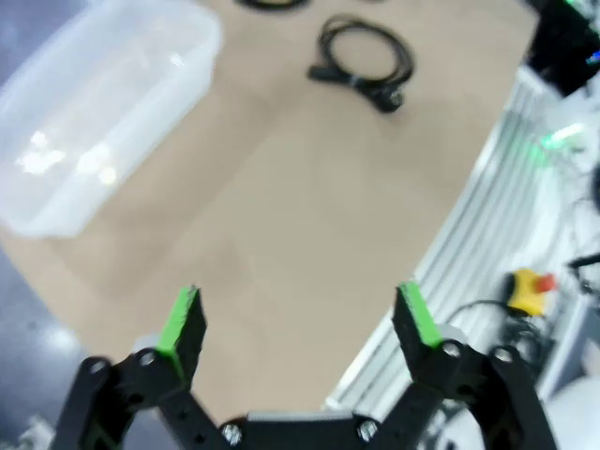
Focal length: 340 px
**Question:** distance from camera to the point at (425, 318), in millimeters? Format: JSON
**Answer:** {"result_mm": 115}

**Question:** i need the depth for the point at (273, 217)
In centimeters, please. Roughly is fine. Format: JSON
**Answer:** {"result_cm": 42}

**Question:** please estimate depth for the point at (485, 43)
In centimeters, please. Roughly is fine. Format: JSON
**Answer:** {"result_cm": 56}

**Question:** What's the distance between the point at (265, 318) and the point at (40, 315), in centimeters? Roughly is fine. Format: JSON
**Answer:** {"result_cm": 131}

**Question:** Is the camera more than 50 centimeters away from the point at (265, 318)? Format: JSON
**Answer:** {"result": false}

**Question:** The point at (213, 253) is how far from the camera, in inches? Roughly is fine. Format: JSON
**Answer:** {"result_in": 16}

